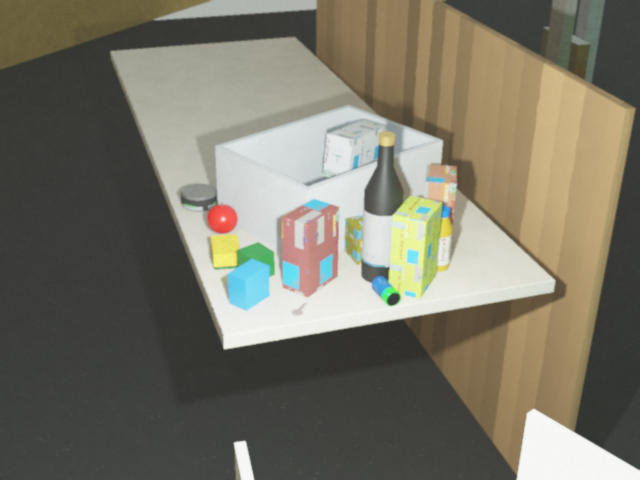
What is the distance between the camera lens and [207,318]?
2.863 metres

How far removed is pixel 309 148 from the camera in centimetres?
211.2

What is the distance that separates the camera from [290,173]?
2.099m

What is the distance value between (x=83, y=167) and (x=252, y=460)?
2028mm

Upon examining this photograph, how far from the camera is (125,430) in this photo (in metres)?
2.384

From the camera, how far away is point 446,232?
1763 millimetres

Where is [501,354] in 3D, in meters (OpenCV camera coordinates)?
(0.456, 0.287, 2.242)

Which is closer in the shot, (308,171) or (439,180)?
(439,180)

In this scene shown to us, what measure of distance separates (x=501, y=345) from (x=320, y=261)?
0.730m

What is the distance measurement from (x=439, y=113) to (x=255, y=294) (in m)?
0.957

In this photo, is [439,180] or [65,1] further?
[65,1]

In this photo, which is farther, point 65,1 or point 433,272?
point 65,1

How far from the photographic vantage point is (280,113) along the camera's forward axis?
2.596 m

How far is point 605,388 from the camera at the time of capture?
2.568 metres

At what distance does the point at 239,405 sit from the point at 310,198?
0.932 m

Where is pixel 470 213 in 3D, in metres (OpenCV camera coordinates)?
(0.343, -0.060, 2.038)

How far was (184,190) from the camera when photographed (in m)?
2.046
